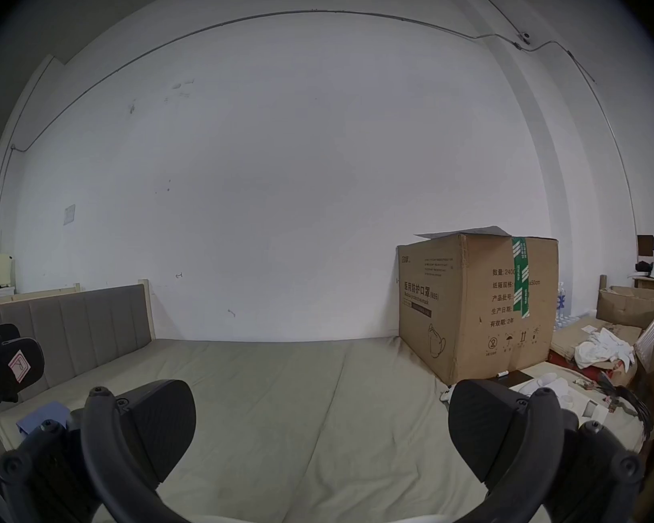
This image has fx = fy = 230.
Camera-wise, the point at 318,442 or the point at 498,309, which is closer?
the point at 318,442
Which is closest to the camera between the point at 378,125 and the point at 394,388?
the point at 394,388
What's the camera's distance to the point at 356,131? Report lengths in centimeters.
around 120.9 cm
Distance from the point at 378,125 to the point at 123,249? Report lengths in centimeters.
around 184.9 cm
I need to know: is the point at 131,273 over 200 cm from the camera? Write 1 for yes and 0 for no.
0
